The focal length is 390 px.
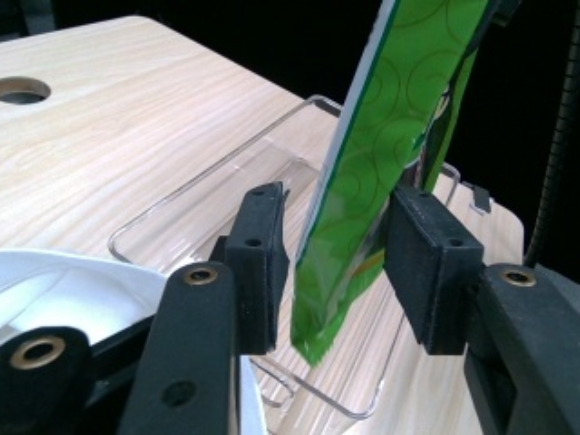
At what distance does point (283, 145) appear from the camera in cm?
44.2

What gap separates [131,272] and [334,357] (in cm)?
16.9

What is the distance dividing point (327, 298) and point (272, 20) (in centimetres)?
96.2

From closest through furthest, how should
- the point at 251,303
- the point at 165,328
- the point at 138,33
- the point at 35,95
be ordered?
the point at 165,328 < the point at 251,303 < the point at 35,95 < the point at 138,33

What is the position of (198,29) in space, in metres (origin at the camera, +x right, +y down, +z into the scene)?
(-0.258, -0.533, 1.128)

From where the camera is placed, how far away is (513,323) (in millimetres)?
61

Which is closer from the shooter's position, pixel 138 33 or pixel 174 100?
pixel 174 100

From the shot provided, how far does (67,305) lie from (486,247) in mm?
382

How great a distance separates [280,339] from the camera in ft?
0.920

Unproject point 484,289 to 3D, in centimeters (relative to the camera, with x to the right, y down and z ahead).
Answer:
(3.6, 1.3, 7.2)

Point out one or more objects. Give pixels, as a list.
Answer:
- clear bin [200, 193]

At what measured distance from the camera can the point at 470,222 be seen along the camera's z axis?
0.427 m

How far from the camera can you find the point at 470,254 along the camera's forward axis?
0.078m

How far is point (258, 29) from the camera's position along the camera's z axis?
979 millimetres

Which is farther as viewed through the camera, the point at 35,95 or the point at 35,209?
the point at 35,95

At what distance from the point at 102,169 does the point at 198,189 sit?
8.2cm

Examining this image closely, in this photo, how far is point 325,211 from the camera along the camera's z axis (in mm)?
106

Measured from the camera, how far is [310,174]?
41.5 centimetres
